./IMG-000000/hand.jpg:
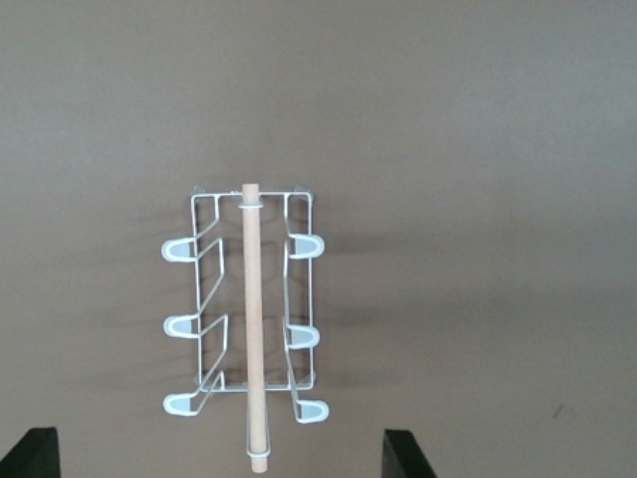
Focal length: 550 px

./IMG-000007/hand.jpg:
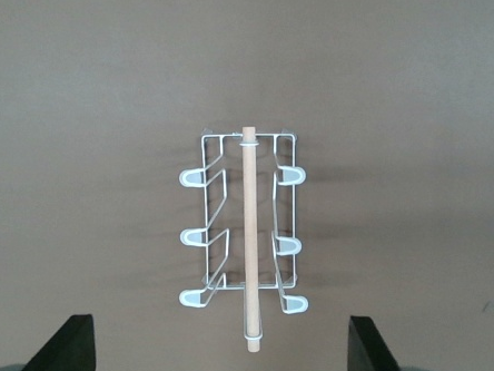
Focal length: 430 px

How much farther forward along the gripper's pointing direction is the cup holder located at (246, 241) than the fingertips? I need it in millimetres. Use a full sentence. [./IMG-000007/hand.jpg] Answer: Along the gripper's pointing direction, the cup holder located at (246, 241) lies ahead of the fingertips by 296 mm.
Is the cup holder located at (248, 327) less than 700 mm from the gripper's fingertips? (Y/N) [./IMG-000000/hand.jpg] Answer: Y
